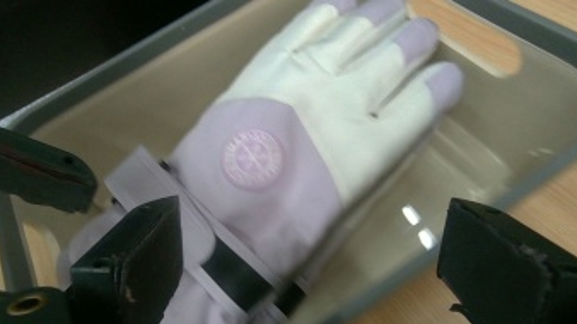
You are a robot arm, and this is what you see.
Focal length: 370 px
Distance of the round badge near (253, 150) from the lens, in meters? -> Approx. 0.174 meters
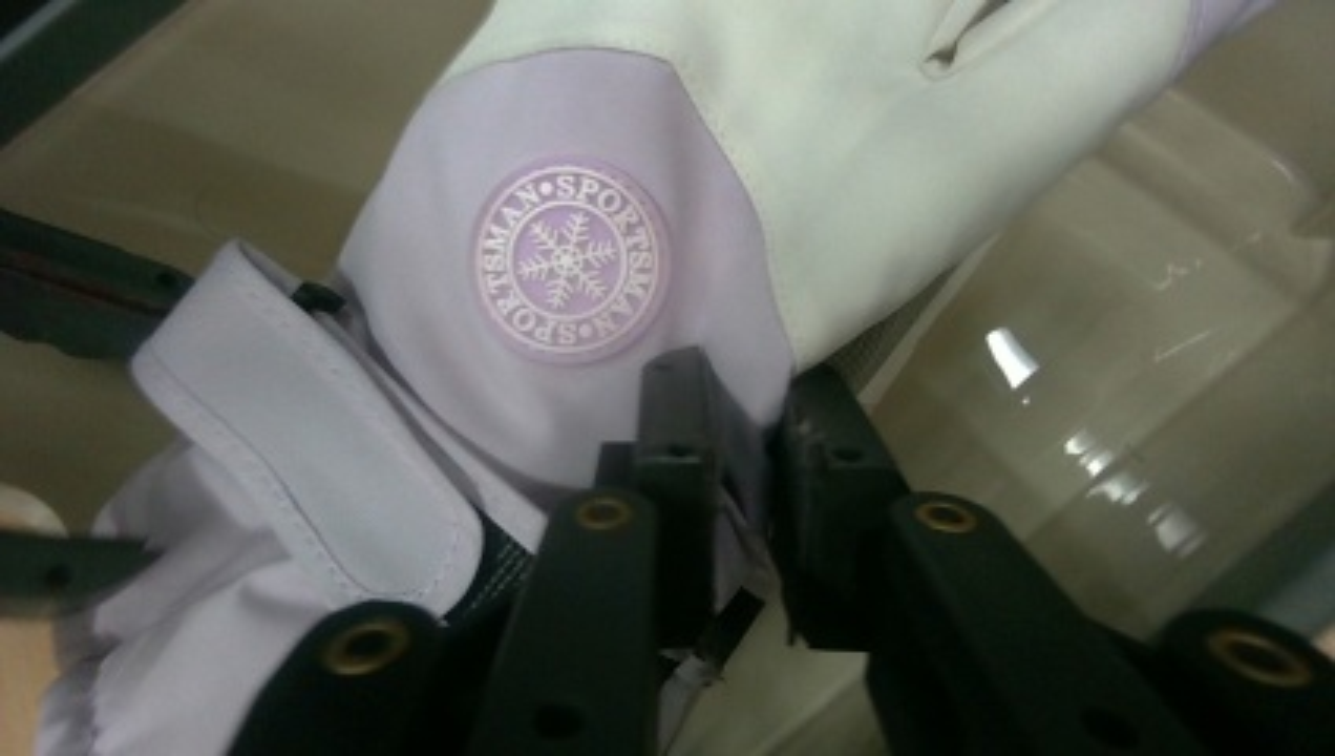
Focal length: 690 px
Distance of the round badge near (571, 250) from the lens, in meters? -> Approx. 0.083 meters
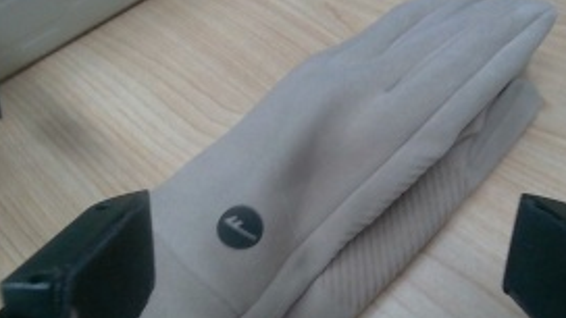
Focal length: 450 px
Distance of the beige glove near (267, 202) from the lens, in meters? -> Approx. 0.150 meters
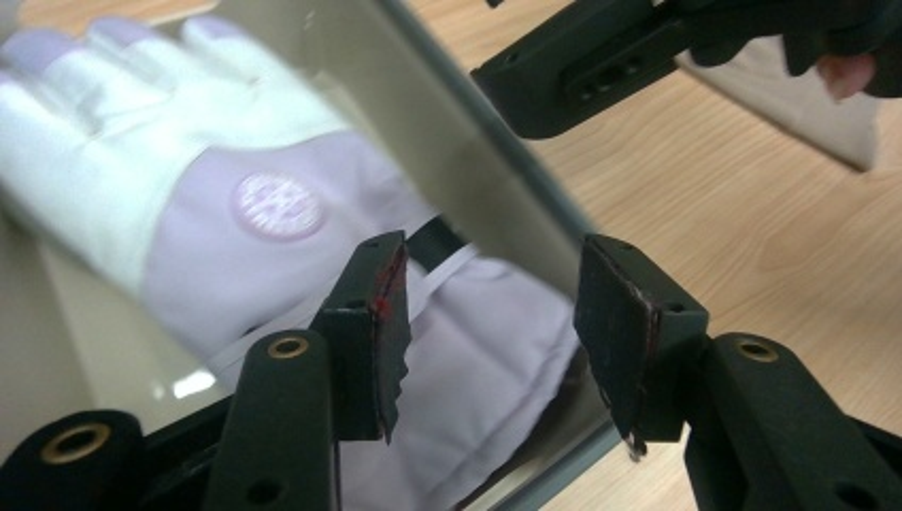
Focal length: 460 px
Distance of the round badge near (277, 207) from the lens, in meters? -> Approx. 0.155 meters
